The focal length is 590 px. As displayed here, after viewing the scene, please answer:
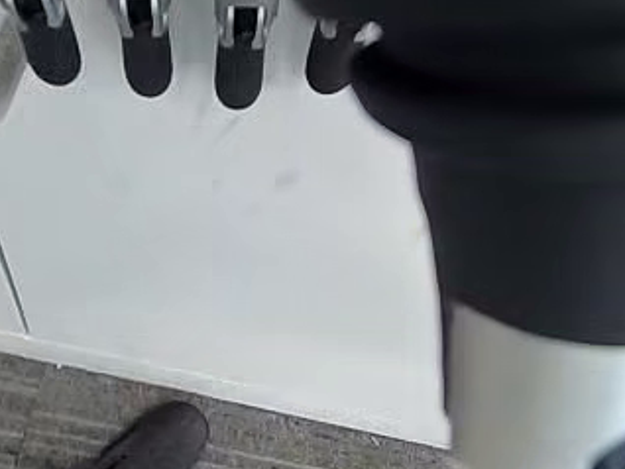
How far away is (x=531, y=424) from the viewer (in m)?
0.082

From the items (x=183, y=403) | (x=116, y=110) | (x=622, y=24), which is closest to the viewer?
(x=622, y=24)

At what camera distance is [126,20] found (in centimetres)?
14.1

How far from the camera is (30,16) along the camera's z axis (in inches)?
5.01

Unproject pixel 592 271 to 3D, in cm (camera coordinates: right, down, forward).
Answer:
(2.9, 0.4, 6.8)

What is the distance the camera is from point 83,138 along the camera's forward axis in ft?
0.676

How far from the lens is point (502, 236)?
69 millimetres

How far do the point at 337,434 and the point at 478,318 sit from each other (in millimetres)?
647

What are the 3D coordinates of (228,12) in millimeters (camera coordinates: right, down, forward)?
(-20, -53, 137)

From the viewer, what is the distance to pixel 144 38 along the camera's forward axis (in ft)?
0.488

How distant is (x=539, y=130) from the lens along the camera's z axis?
58 mm

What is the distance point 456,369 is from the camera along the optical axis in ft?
0.289

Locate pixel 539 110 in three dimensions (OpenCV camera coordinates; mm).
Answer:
(21, -12, 58)

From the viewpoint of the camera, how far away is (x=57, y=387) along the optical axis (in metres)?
0.603

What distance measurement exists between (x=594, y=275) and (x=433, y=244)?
0.065ft

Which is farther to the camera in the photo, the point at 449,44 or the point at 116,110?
the point at 116,110

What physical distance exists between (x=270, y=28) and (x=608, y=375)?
0.372 ft

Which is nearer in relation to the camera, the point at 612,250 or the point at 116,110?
the point at 612,250

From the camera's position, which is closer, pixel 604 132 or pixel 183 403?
pixel 604 132

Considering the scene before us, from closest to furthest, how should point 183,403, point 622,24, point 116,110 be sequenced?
point 622,24
point 116,110
point 183,403

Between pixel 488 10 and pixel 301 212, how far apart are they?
0.191m

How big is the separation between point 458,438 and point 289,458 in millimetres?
620

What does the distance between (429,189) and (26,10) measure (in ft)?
0.344
